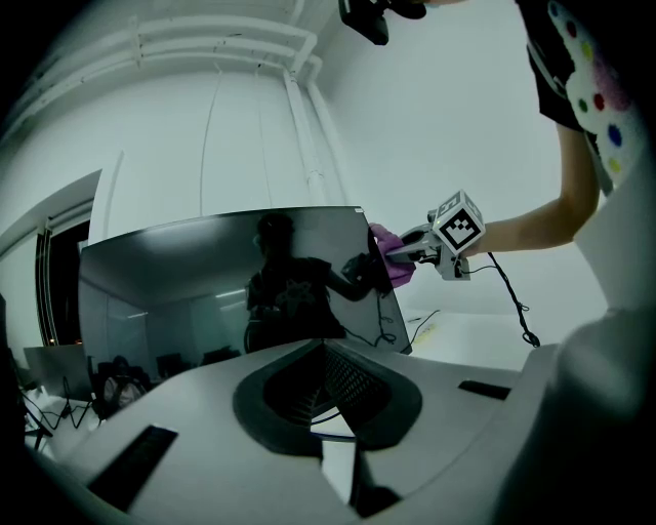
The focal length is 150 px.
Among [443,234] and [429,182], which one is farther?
[429,182]

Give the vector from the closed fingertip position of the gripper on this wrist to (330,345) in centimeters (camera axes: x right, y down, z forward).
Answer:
(-0.5, 0.2, -1.2)

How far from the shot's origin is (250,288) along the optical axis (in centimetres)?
22.1

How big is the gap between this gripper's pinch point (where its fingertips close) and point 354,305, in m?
0.18

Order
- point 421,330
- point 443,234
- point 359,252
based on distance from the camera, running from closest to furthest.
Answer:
point 443,234, point 359,252, point 421,330

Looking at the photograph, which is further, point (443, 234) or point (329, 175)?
point (329, 175)

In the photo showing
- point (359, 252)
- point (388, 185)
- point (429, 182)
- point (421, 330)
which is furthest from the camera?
point (388, 185)

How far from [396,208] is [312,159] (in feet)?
1.73

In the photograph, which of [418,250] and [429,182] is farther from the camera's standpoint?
[429,182]

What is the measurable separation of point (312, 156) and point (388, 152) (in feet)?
1.50

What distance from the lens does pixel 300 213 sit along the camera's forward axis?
11.69 inches

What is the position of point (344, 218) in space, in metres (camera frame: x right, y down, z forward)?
(0.041, -0.099, 0.340)

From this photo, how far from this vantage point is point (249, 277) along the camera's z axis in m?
0.23

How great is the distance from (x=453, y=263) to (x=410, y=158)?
76.1cm

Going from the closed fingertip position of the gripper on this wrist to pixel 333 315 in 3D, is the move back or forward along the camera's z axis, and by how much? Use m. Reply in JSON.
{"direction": "forward", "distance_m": 0.151}

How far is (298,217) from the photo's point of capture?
29.3cm

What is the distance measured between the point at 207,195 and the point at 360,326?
753mm

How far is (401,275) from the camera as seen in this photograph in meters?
0.33

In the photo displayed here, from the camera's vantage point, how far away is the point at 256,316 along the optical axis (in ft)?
0.69

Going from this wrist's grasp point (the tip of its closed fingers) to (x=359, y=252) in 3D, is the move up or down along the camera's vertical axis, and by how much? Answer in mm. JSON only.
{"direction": "up", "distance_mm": 75}

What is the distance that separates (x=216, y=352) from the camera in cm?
17.3

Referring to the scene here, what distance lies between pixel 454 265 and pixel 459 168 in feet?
2.13

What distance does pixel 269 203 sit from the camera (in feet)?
2.19

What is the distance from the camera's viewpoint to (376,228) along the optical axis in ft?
1.17

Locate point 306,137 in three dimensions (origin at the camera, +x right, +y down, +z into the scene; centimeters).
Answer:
(-11.1, -70.7, 73.4)

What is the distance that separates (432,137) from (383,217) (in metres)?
0.52

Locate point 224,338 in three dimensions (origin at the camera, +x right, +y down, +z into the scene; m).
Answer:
(-0.144, 0.108, 0.185)
